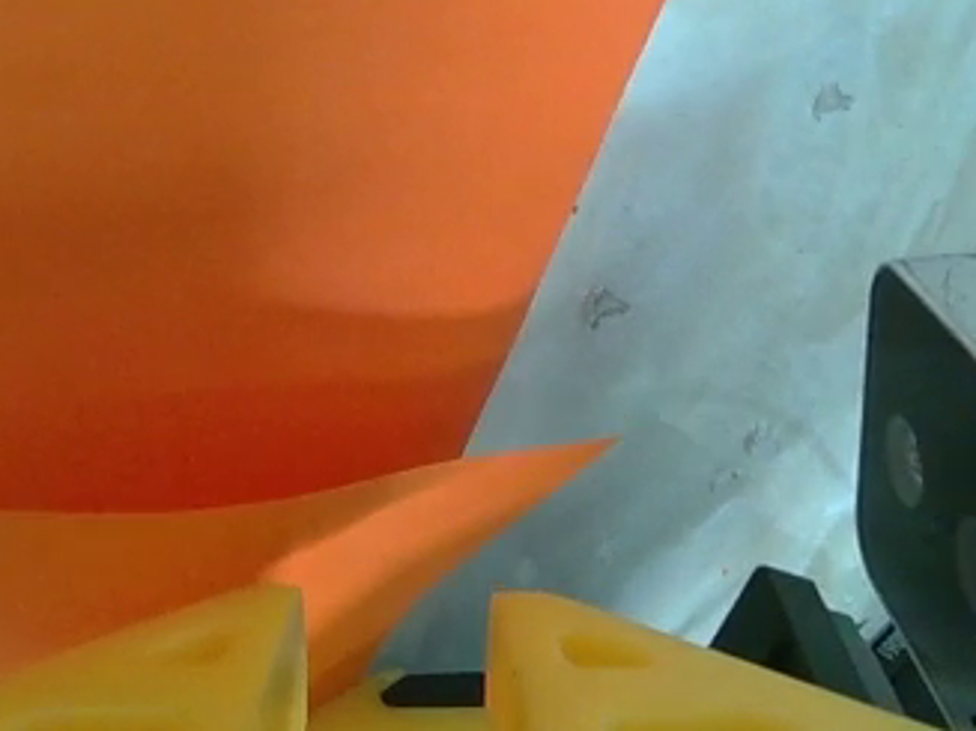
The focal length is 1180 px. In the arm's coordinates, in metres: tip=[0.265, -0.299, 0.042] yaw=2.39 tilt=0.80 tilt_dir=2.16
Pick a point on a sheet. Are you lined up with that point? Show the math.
Sheet: pixel (114, 28)
Where the gripper would land if it went straight down: (204, 472)
Offset right in the picture: about -0.002 m
Offset up in the picture: about 0.046 m
Picture right, in the arm's axes = (cos(yaw), sin(yaw)) = (cos(2.39), sin(2.39)) = (-0.731, 0.683)
Picture up, in the arm's axes = (-sin(yaw), cos(yaw)) = (-0.683, -0.731)
Move = offset right * picture right + offset up * picture up = -0.002 * (-0.731, 0.683) + 0.046 * (-0.683, -0.731) = (-0.030, -0.035) m
New position = tip + move = (0.265, -0.299) + (-0.030, -0.035) = (0.235, -0.334) m
Distance to move = sqrt((-0.030)^2 + (-0.035)^2) = 0.046 m
Lined up (within 0.02 m)? 0.046 >= 0.02, so no
